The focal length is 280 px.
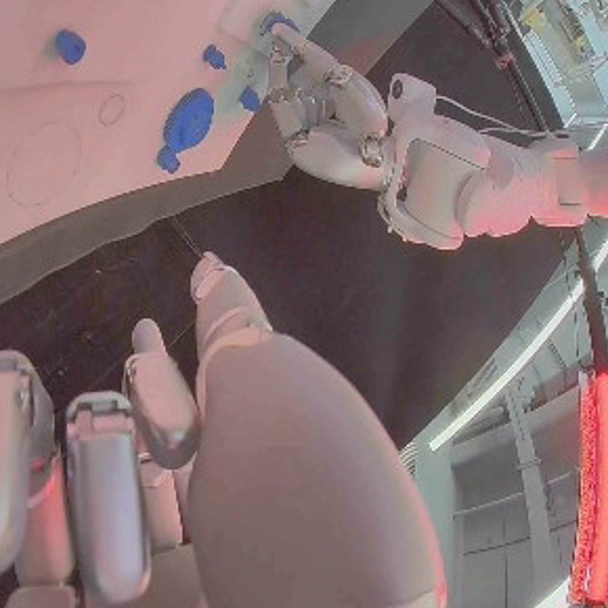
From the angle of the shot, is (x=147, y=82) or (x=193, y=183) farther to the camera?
(x=193, y=183)

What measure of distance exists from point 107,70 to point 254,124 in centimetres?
30.6

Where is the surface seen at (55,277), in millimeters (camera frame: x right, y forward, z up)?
(-640, 557, 89)

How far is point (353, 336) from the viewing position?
3.561 ft

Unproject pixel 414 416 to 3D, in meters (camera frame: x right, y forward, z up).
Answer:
(0.486, 1.152, -0.361)

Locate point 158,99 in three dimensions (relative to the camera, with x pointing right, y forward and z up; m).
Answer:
(-0.116, 0.209, 0.152)

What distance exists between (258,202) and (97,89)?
871 millimetres

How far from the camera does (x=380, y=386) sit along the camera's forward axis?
3.678 ft

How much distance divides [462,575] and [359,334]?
7.363ft

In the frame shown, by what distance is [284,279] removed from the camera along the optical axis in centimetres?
104.6

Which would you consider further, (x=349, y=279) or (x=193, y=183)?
(x=349, y=279)

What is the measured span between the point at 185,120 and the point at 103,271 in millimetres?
621

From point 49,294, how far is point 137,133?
602mm

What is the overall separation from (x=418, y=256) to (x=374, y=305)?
0.723ft

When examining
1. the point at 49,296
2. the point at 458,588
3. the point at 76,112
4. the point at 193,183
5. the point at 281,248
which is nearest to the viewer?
the point at 76,112

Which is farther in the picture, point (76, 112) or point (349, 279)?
point (349, 279)

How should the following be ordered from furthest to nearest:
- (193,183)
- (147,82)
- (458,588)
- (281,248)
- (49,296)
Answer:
1. (458,588)
2. (281,248)
3. (49,296)
4. (193,183)
5. (147,82)

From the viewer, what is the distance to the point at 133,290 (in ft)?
2.386

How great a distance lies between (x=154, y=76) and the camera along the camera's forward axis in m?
0.184

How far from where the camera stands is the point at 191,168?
355 millimetres

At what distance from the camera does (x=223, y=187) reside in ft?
1.658

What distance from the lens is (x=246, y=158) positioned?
49.2cm

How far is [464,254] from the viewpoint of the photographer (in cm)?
103.3
